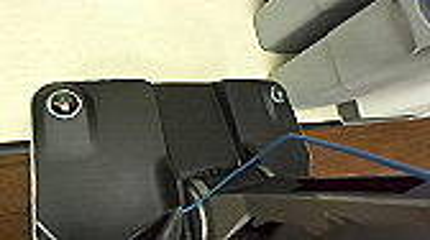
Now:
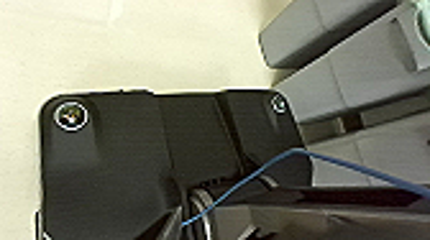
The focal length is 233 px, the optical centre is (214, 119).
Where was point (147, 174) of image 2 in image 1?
[142, 164]
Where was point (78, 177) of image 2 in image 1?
[71, 166]
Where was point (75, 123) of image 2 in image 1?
[68, 111]
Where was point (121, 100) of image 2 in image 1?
[116, 88]
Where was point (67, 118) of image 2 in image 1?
[59, 106]
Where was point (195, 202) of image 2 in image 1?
[191, 192]
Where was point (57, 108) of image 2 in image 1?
[50, 95]
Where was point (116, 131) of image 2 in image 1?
[110, 120]
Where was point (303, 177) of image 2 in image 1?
[300, 167]
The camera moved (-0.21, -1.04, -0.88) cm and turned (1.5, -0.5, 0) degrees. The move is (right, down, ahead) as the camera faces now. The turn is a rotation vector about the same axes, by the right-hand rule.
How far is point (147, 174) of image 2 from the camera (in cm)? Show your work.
In image 1: (142, 164)
Lens distortion: small
Corrected for the turn = (142, 164) rotated by (-1.5, 0.5, 0) degrees = (144, 170)
Parallax in y = 170 - 174 = -4 px, too small to triangulate
Depth by eye ~ 45.8 cm
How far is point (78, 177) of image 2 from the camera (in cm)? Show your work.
In image 1: (71, 166)
Lens distortion: small
Corrected for the turn = (71, 166) rotated by (-1.5, 0.5, 0) degrees = (73, 172)
Parallax in x = 73 - 78 = -5 px, too small to triangulate
Depth by eye ~ 41.4 cm
